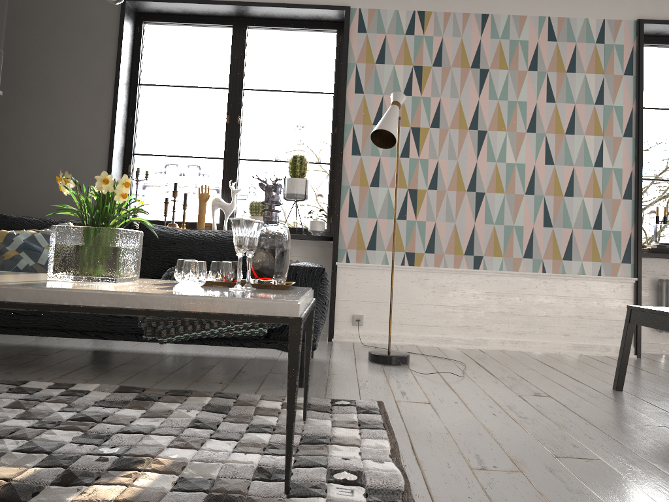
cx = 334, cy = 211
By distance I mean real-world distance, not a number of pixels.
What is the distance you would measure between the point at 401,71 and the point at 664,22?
210 centimetres

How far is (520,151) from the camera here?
14.8 feet

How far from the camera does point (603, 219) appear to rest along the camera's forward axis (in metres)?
4.45

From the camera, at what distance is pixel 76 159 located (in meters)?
4.55

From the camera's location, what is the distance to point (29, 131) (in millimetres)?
4572

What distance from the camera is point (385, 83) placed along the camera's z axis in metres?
4.56

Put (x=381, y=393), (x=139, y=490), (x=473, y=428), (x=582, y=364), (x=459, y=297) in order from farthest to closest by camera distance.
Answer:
(x=459, y=297) > (x=582, y=364) > (x=381, y=393) > (x=473, y=428) > (x=139, y=490)

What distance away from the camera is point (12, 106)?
459cm

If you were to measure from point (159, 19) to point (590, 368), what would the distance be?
4.22 m

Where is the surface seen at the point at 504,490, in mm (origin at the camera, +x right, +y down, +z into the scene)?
(478, 783, 1622)

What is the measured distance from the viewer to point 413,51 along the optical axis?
4.58 meters

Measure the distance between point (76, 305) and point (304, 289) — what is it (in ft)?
2.54

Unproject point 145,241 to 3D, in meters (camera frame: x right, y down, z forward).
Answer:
(-1.11, 0.18, 3.39)

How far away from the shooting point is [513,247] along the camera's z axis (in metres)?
4.44

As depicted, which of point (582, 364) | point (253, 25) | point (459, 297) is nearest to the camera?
point (582, 364)

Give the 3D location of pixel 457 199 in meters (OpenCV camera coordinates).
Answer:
(0.95, -0.10, 4.48)

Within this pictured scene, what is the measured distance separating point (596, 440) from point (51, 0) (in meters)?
4.83

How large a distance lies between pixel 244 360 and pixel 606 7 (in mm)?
3858

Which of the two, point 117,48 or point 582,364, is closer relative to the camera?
point 582,364

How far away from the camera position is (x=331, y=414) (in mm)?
2306

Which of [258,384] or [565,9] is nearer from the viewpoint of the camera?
[258,384]

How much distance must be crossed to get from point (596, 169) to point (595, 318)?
1143 mm
